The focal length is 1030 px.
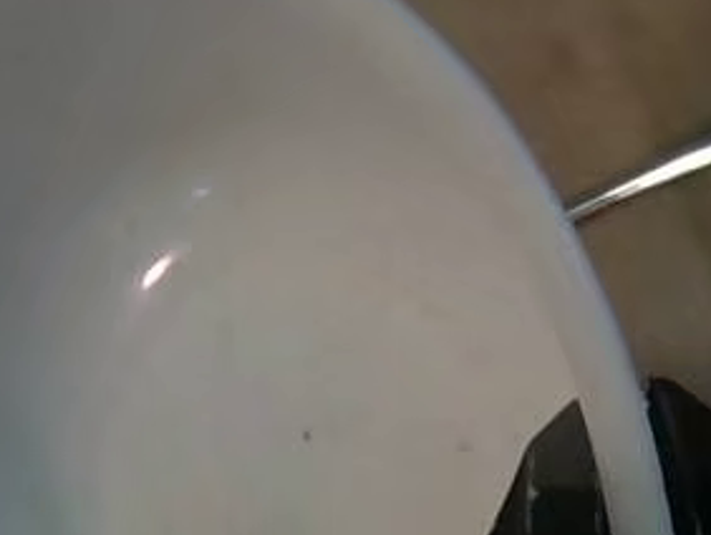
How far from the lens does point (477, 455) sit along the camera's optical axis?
0.391ft

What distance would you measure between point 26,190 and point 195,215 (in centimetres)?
2.3

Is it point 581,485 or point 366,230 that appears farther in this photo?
point 366,230

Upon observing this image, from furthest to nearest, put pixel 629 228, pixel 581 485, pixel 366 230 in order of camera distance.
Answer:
pixel 629 228, pixel 366 230, pixel 581 485

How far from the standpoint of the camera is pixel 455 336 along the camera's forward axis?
0.391 ft

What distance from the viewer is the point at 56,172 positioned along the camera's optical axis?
14.2 centimetres

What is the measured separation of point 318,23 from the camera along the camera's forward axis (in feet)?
0.305

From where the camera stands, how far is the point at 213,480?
142mm

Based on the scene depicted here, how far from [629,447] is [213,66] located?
0.067m

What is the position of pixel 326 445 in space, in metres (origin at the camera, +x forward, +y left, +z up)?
(0.132, 0.003, -0.022)

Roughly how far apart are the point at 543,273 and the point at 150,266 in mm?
82

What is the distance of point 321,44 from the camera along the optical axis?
0.322 ft

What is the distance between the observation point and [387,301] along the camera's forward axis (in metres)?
0.125

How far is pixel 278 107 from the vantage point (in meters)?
0.121

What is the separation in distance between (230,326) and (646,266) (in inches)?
5.44

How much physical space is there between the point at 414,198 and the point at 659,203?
0.150m

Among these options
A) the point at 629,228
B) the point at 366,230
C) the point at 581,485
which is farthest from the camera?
the point at 629,228

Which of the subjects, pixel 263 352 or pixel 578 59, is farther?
pixel 578 59

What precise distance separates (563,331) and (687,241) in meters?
0.178

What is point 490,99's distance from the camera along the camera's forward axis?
8.0 cm

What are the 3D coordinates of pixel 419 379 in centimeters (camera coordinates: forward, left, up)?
(12.4, -0.8, -1.3)

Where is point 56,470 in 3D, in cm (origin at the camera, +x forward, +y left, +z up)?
(15.5, 4.2, -2.9)
